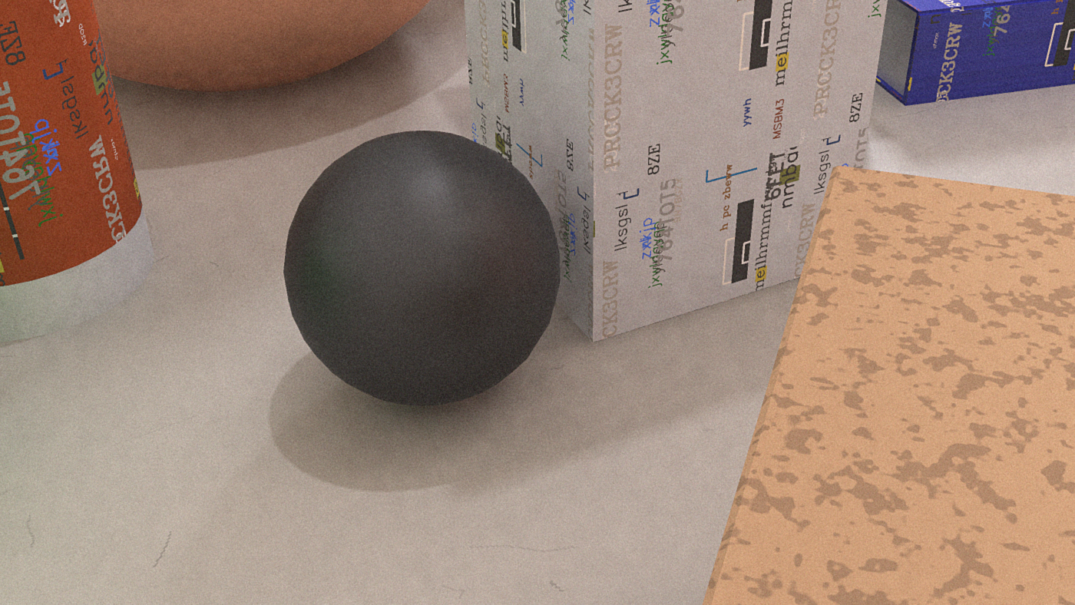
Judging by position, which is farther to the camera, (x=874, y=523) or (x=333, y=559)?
(x=333, y=559)

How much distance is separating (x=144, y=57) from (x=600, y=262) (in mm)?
177

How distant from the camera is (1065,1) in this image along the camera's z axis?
361mm

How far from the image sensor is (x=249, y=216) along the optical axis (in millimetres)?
318

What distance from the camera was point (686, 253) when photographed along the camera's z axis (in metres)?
0.263

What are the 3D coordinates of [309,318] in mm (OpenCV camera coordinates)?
(-44, 3, 223)

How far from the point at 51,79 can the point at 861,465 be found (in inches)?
8.10

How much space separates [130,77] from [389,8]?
0.089m

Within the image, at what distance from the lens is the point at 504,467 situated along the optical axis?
23.0cm

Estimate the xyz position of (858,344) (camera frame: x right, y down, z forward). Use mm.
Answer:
(34, 4, 124)

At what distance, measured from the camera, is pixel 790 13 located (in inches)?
9.53

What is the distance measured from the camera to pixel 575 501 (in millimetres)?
222

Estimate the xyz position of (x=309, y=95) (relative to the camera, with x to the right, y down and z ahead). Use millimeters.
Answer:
(-77, -69, 386)

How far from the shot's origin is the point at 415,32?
17.04 inches

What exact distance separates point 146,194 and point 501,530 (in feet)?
0.565

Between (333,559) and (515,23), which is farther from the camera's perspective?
(515,23)

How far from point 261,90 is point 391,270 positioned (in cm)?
20.3

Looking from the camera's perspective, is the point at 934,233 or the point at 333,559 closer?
the point at 934,233

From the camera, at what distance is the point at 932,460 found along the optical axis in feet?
0.354

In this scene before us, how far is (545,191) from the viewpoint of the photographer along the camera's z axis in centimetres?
26.5

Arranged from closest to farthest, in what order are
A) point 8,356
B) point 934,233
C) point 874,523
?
point 874,523 < point 934,233 < point 8,356

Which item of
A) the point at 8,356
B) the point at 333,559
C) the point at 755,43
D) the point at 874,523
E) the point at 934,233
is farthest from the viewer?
the point at 8,356
